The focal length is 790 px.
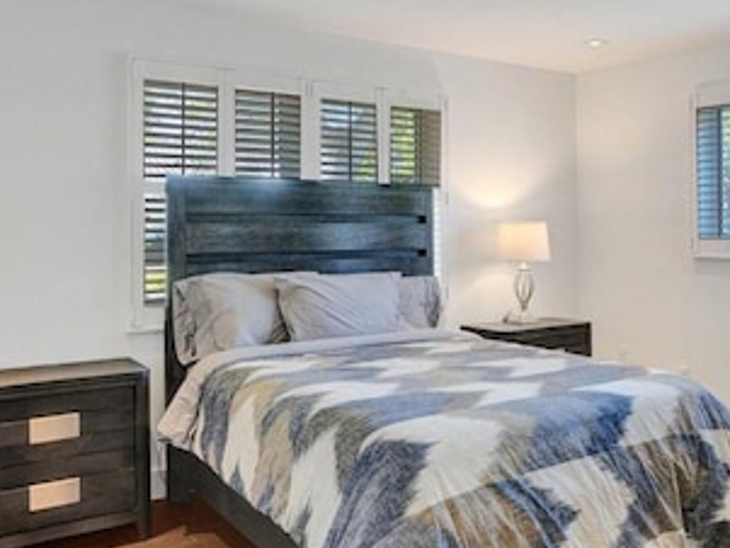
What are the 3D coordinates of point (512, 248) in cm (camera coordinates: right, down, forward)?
(92, -16, 479)

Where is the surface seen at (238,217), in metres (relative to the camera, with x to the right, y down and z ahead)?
(-0.62, -0.30, 4.10)

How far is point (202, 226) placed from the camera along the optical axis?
4.01 meters

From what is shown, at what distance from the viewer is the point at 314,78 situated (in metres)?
4.36

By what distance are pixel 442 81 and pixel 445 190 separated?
69 cm

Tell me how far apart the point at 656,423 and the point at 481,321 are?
2463mm

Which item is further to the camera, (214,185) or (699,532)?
(214,185)

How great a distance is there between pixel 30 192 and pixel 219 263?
890mm

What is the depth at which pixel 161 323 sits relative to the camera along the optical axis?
157 inches

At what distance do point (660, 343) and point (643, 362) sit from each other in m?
0.18

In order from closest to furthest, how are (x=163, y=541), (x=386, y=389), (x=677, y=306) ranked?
(x=386, y=389)
(x=163, y=541)
(x=677, y=306)

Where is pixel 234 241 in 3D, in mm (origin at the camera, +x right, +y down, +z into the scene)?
(-640, -173, 4085)

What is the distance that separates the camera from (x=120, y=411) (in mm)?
3495

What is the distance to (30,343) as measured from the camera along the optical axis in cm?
375

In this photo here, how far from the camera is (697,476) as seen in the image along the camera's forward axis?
104 inches

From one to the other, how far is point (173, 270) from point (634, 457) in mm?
2387

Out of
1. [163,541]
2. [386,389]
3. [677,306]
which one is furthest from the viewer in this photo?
[677,306]

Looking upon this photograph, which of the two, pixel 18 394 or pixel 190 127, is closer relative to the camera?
pixel 18 394

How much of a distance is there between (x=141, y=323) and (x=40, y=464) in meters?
0.82

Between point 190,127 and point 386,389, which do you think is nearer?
point 386,389

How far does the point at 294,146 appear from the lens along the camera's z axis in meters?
4.32

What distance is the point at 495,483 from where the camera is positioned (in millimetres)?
2209

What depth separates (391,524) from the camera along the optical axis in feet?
6.93
